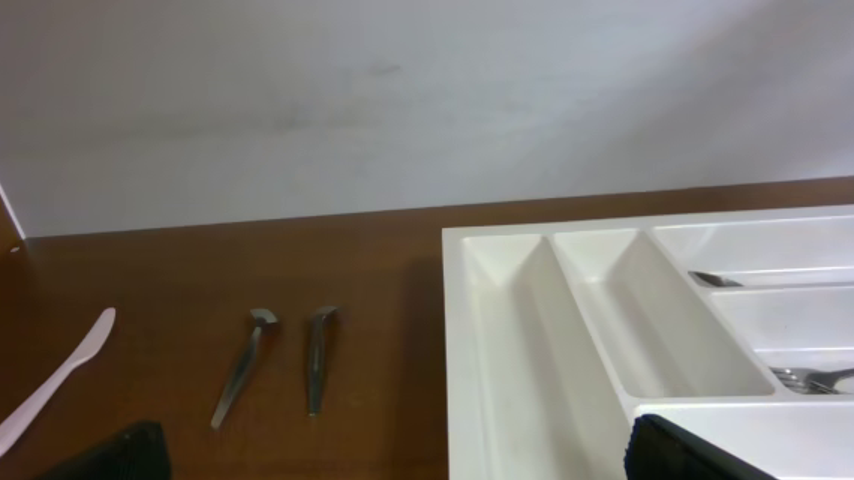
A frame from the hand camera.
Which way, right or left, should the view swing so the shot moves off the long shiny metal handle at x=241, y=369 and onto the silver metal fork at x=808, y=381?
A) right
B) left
A)
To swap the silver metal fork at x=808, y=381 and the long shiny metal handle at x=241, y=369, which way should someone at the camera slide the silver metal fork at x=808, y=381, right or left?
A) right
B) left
B)
